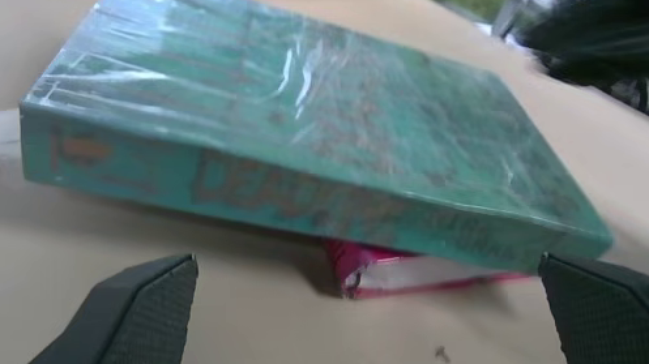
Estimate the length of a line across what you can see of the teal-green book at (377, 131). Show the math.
Real span ~ 23.5 cm
Opposite edges: (49, 66), (566, 169)
Span in pixels = sqrt((566 - 49)**2 + (169 - 66)**2) = 527 px
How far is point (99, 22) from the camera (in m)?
0.22
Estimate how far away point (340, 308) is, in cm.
21.6
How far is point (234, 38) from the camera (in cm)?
25.0
